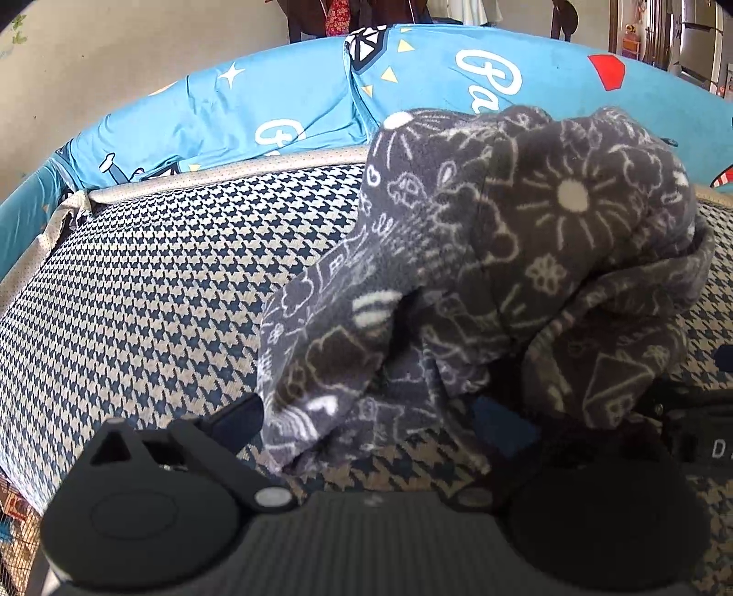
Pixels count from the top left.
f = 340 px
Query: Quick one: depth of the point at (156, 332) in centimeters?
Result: Approximately 28.2cm.
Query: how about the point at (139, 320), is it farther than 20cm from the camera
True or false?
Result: True.
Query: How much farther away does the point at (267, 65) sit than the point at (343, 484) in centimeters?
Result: Approximately 18.3cm.
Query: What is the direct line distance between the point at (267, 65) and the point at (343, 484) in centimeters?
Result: Approximately 50.3cm.
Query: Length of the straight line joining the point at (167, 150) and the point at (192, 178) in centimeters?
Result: Approximately 9.1cm.
